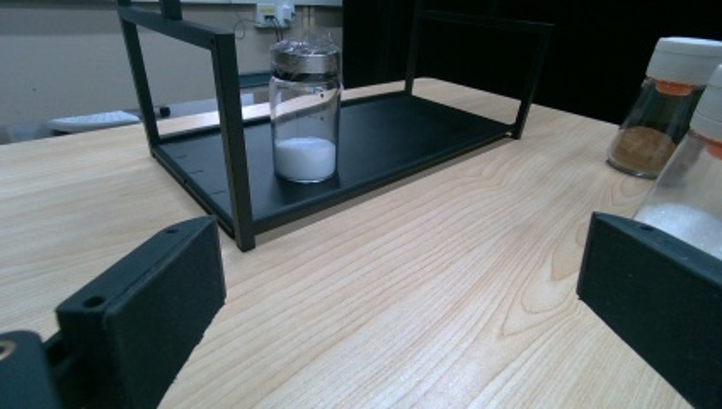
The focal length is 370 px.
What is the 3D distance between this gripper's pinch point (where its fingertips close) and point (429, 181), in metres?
0.295

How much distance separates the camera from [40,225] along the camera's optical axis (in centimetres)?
28.6

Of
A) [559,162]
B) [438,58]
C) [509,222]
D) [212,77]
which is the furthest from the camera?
[212,77]

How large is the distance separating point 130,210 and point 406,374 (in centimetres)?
26.4

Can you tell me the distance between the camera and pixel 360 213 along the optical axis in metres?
0.333

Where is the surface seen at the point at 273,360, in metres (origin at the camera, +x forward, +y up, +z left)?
(0.197, -0.083, 0.047)

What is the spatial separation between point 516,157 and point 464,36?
2.631 ft

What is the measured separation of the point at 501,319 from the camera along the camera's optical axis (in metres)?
0.233

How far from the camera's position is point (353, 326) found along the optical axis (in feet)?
0.724

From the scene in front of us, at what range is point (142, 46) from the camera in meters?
1.387

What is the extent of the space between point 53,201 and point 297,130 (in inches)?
8.59

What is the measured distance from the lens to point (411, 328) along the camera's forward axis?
223mm

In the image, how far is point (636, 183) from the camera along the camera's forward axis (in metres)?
0.425

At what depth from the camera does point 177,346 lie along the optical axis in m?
0.075

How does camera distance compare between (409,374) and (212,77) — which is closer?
(409,374)

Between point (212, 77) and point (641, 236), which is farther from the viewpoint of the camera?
point (212, 77)

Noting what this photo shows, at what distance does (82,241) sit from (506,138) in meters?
0.508

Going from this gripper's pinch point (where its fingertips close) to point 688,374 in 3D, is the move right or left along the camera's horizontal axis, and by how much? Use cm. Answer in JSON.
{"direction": "right", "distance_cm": 5.4}

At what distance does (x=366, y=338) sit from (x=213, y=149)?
11.20 inches

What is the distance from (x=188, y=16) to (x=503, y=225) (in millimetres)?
1524

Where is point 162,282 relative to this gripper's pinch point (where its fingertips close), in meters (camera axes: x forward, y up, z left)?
(-0.043, -0.007, 0.047)

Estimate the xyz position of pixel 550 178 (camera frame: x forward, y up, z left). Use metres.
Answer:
(0.426, 0.032, -0.220)

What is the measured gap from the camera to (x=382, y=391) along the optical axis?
0.610 feet

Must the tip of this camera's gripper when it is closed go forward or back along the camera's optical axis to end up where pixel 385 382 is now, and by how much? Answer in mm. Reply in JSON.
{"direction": "forward", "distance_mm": 77}

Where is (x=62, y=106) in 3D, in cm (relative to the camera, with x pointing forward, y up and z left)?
(131.6, 35.5, 107.1)

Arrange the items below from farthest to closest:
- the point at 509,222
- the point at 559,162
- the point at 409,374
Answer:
the point at 559,162, the point at 509,222, the point at 409,374

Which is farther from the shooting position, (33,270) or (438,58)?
(438,58)
